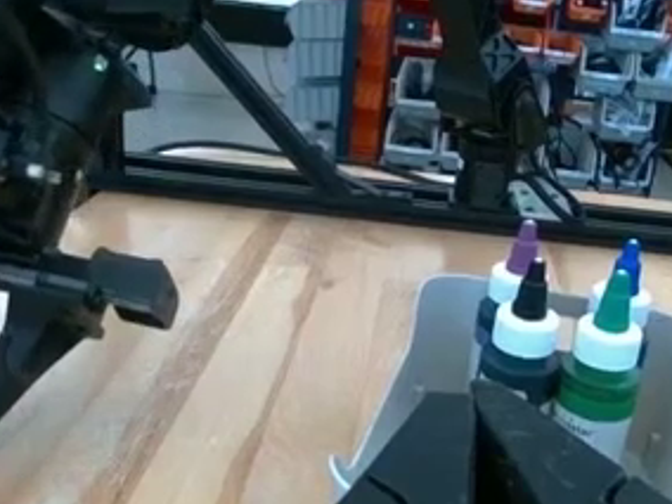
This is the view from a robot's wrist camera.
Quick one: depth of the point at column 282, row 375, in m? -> The camera is 0.454 meters from the point at column 282, row 375.
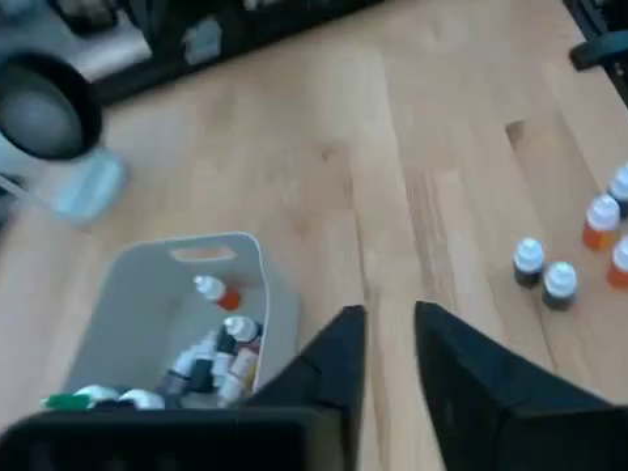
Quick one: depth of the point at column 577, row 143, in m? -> The camera is 0.328 meters from the point at column 577, row 143.
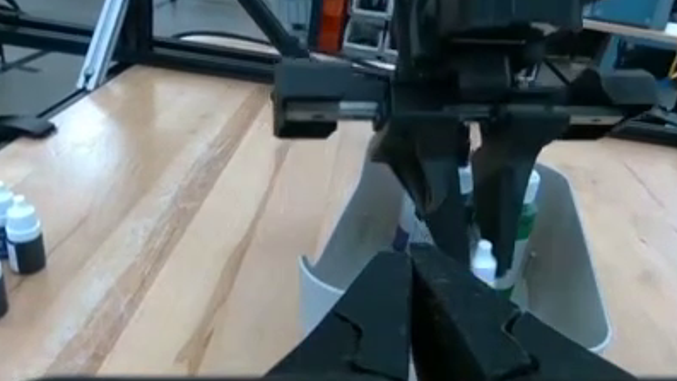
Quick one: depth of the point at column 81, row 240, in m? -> The camera is 0.375 meters from the point at column 81, row 240.
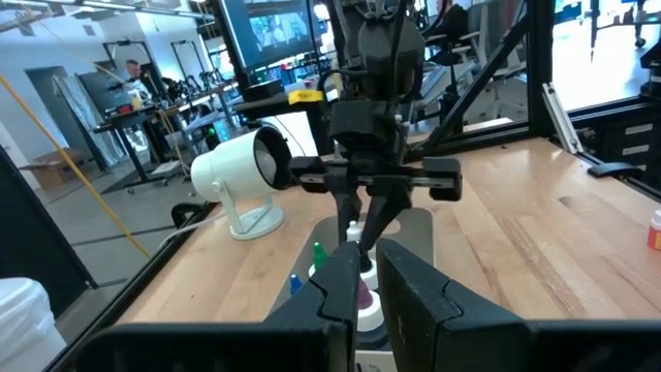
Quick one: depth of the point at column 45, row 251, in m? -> The camera is 2.032 meters from the point at column 45, row 251.
